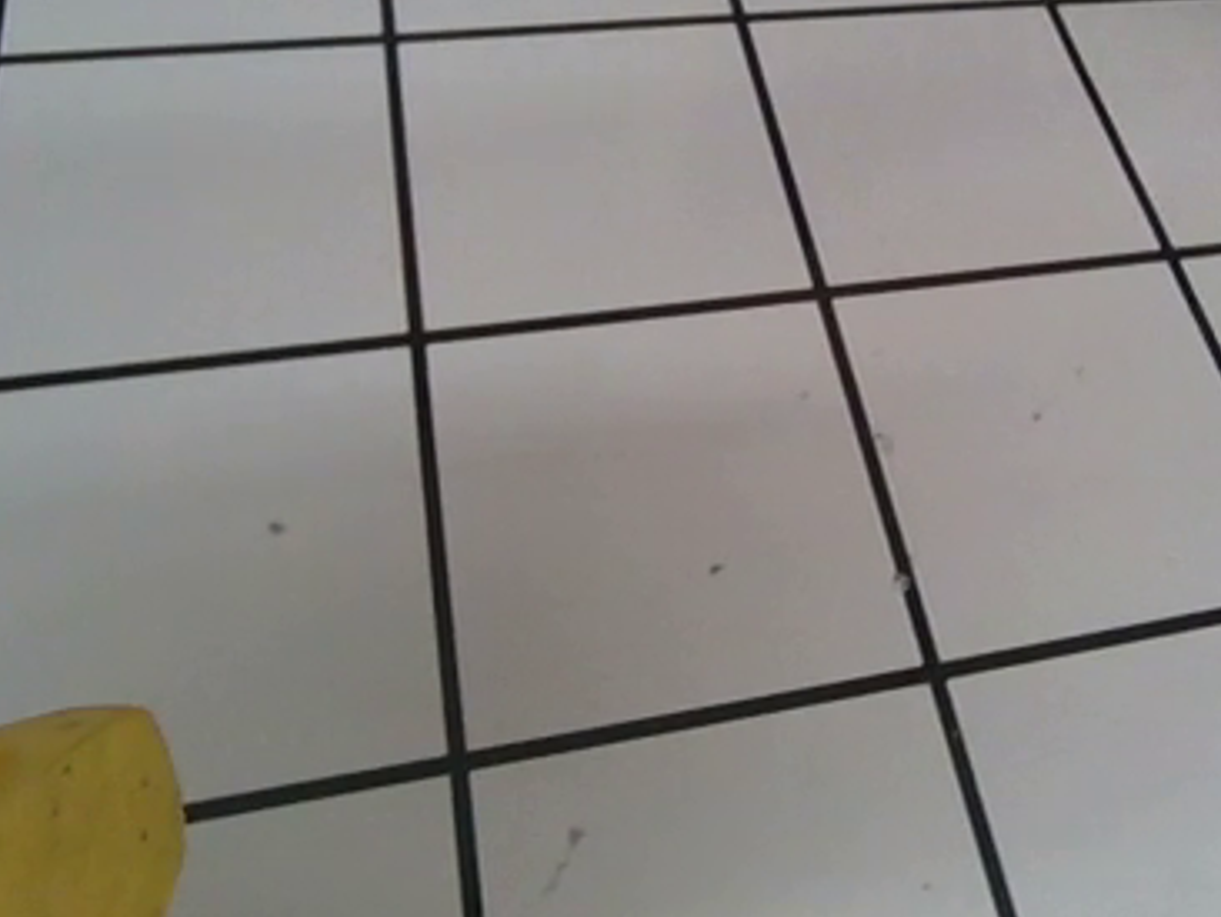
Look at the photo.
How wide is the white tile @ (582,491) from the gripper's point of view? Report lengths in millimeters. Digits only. 94
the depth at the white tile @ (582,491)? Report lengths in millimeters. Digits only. 294
